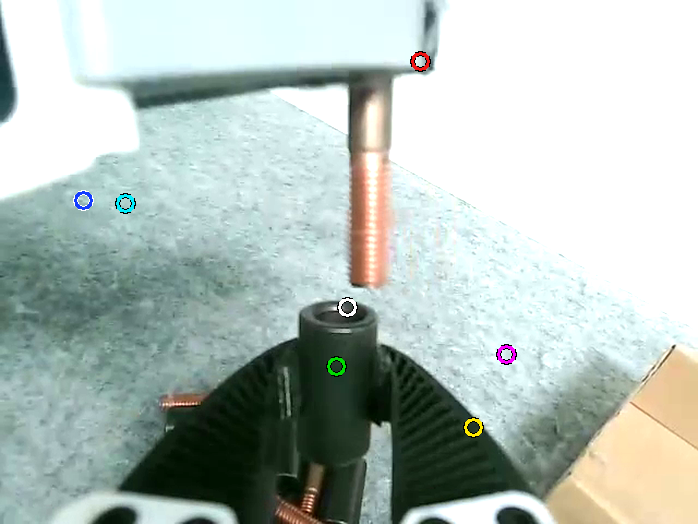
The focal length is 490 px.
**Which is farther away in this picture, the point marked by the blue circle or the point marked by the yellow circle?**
point marked by the blue circle

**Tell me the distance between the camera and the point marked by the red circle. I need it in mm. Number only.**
96

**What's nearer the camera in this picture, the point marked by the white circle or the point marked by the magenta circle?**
point marked by the white circle

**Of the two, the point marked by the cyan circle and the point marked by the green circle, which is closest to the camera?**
point marked by the green circle

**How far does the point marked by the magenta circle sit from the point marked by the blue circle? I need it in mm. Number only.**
314

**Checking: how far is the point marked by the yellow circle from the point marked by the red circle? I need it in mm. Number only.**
71

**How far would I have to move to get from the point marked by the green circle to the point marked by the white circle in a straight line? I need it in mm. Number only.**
19

